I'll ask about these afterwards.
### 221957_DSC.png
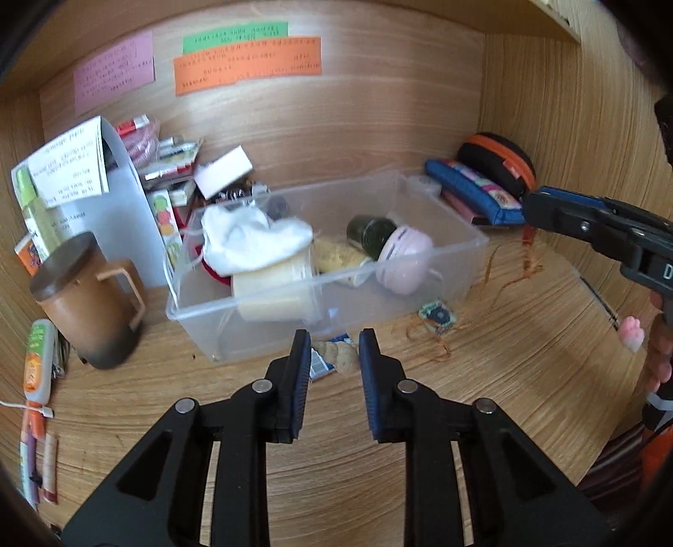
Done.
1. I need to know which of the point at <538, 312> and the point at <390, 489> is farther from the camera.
The point at <538, 312> is farther.
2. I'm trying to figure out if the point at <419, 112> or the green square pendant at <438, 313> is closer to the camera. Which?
The green square pendant at <438, 313> is nearer the lens.
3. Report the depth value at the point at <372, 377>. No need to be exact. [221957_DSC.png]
Approximately 9cm.
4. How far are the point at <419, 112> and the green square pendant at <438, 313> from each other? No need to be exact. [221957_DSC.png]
I'd say 35cm.
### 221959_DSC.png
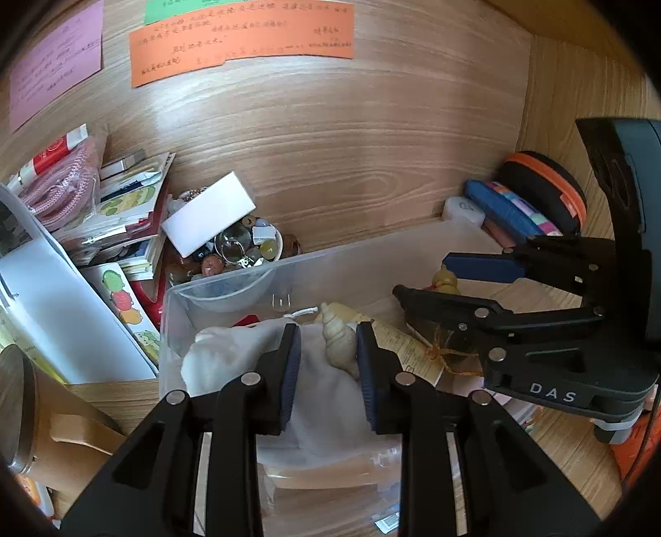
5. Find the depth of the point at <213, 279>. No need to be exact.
The camera is 16cm from the point at <213, 279>.
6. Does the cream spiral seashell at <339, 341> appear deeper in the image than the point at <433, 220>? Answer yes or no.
no
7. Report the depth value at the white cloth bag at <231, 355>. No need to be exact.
Estimated at 9cm.
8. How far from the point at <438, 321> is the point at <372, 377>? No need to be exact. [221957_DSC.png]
They're about 15cm apart.
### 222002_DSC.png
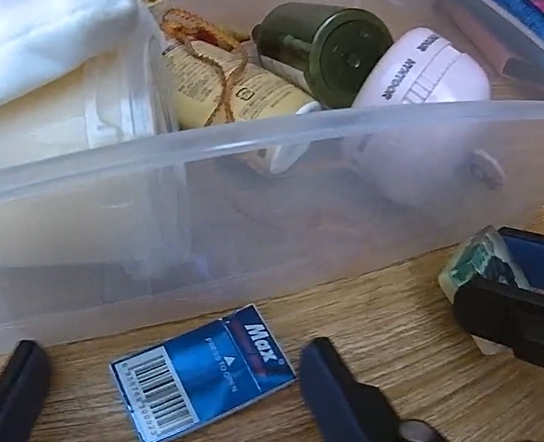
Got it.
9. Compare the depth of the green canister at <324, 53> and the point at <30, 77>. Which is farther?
The green canister at <324, 53>, it's more distant.
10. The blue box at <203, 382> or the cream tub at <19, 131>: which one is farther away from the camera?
That's the blue box.
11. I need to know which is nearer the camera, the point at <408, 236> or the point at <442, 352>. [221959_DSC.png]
It's the point at <442, 352>.
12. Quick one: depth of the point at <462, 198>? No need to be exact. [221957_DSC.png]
Roughly 37cm from the viewpoint.
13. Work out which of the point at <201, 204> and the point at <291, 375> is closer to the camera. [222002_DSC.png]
The point at <201, 204> is closest.
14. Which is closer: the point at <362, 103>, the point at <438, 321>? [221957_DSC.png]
It's the point at <438, 321>.
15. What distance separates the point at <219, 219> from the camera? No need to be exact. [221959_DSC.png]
It's 17cm away.
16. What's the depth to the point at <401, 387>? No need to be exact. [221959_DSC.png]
Around 7cm.
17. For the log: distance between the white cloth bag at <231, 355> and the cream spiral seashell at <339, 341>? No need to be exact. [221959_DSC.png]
Estimated: 5cm.
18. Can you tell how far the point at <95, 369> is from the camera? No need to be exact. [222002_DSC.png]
Depth: 11cm.
